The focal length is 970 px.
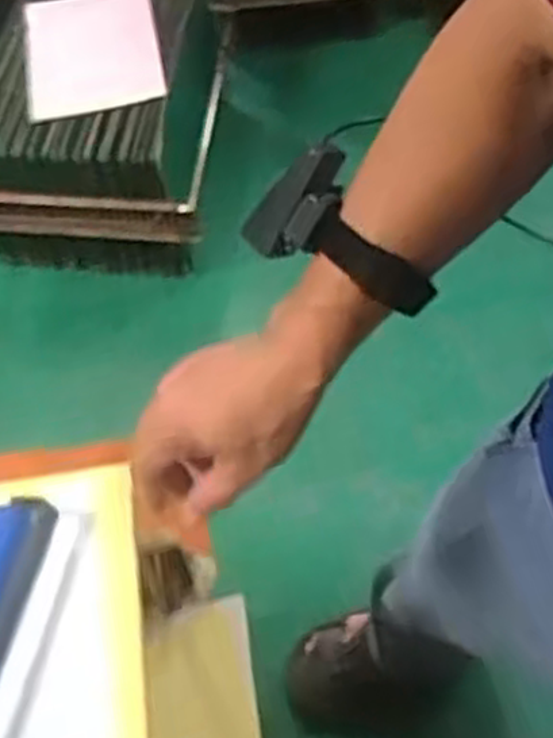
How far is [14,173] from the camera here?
1.524 metres

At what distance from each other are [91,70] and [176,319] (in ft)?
1.593

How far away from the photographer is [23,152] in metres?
1.512

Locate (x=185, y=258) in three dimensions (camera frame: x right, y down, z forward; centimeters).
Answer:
(-16.5, -20.2, 176.0)

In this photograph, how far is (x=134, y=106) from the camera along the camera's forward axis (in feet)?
5.134

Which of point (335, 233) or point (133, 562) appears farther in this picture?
point (133, 562)

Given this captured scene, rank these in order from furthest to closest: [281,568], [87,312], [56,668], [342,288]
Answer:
[87,312], [281,568], [56,668], [342,288]

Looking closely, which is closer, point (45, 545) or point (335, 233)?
point (335, 233)

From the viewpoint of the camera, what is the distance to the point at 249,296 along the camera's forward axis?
183.9 cm

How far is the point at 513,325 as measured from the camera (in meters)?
1.595

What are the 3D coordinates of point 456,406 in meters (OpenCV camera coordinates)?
(0.288, 0.055, 1.595)

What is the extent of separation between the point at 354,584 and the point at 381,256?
3.583ft

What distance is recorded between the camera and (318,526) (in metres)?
1.534

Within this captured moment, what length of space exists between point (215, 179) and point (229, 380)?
48.50 inches

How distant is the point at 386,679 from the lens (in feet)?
4.527

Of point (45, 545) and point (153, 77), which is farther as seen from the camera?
point (153, 77)

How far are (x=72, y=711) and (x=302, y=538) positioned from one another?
36.06 inches

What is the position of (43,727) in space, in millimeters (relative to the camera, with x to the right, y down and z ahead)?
(-138, 208, 619)

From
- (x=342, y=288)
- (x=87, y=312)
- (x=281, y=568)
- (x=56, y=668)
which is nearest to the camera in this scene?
(x=342, y=288)

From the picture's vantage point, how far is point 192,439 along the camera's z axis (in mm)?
559

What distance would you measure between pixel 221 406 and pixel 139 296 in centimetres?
124.7

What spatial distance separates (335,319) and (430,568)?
352 mm

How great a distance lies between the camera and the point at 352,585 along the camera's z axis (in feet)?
5.018
